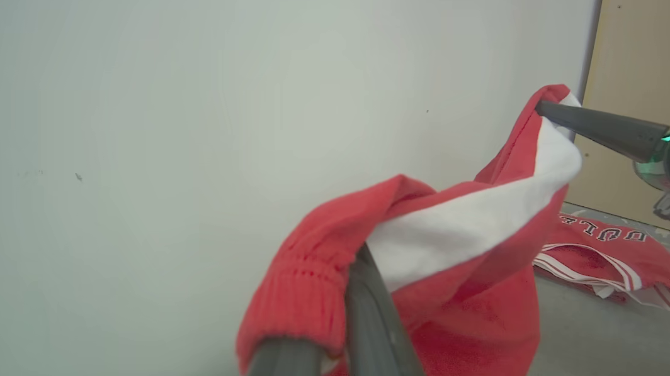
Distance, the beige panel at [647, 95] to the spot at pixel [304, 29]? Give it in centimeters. approx. 112 cm
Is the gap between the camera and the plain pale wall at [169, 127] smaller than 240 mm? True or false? false
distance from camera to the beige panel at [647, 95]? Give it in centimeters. approx. 95 cm
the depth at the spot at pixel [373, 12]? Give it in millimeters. approx. 537 mm
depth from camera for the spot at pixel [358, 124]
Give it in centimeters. approx. 57 cm
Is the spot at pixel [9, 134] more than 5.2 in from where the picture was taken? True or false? true
